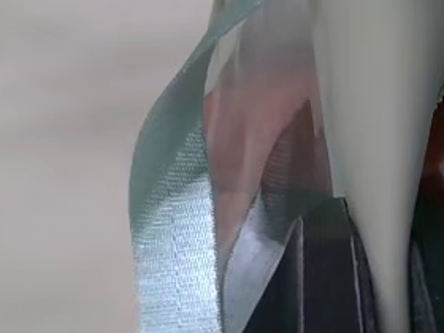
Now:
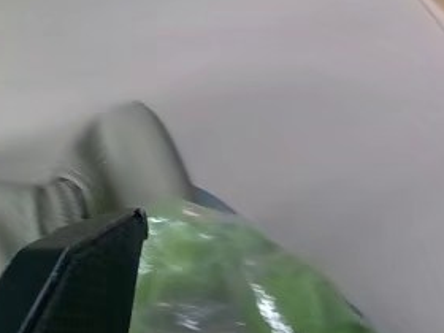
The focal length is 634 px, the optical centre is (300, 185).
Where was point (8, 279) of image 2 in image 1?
on the gripper
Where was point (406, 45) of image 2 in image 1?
out of view
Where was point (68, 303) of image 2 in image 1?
on the gripper
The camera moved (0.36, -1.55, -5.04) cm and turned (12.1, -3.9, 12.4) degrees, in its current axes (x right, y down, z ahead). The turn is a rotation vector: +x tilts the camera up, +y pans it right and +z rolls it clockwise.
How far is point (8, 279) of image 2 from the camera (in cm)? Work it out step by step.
In image 1: it moves with the camera, so can't triangulate
Estimated depth ≈ 7.1 cm
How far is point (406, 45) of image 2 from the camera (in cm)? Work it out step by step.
In image 1: out of view, so can't triangulate
Estimated depth ≈ 41.8 cm
